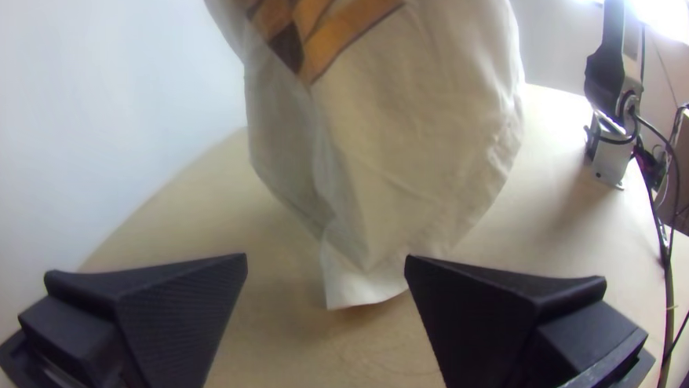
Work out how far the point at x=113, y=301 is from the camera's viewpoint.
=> 1.4 inches
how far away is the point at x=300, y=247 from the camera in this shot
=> 10.4 inches
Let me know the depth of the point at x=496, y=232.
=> 8.8 inches
